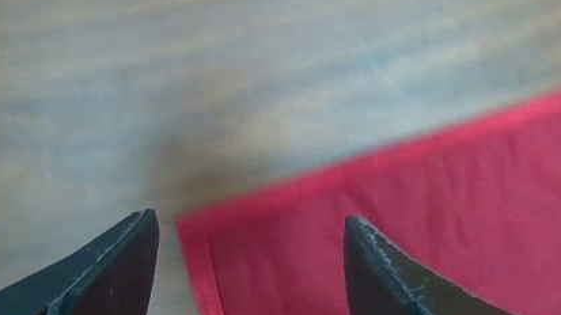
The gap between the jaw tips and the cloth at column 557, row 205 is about 142 millimetres.
